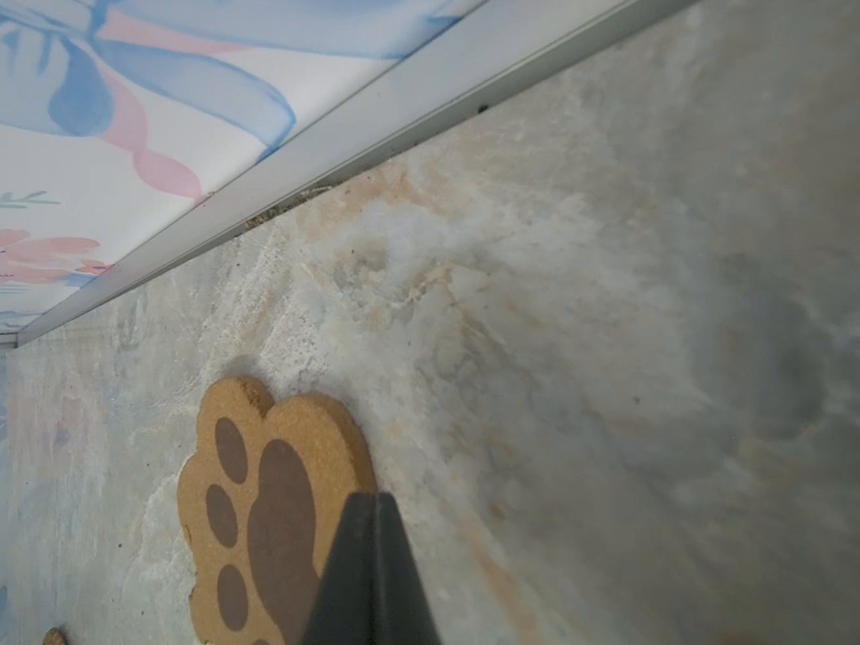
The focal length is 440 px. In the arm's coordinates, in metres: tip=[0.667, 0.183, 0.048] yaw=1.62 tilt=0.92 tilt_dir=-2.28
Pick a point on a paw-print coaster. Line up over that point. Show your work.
Paw-print coaster: at (272, 521)
Spot straight below the gripper: (427, 487)
Gap right in the picture: about -0.060 m
Gap up in the picture: about -0.023 m
Picture right, in the arm's axes = (cos(yaw), sin(yaw)) = (cos(1.62), sin(1.62)) = (-0.049, 0.999)
Picture up, in the arm's axes = (-sin(yaw), cos(yaw)) = (-0.999, -0.049)
Move = gap right * picture right + gap up * picture up = -0.060 * (-0.049, 0.999) + (-0.023) * (-0.999, -0.049) = (0.026, -0.059) m
Goal = tip + move = (0.667, 0.183) + (0.026, -0.059) = (0.693, 0.124) m
Distance to move = sqrt(0.026^2 + (-0.059)^2) = 0.064 m
Lined up before the move (within 0.02 m)? 0.064 >= 0.02, so no
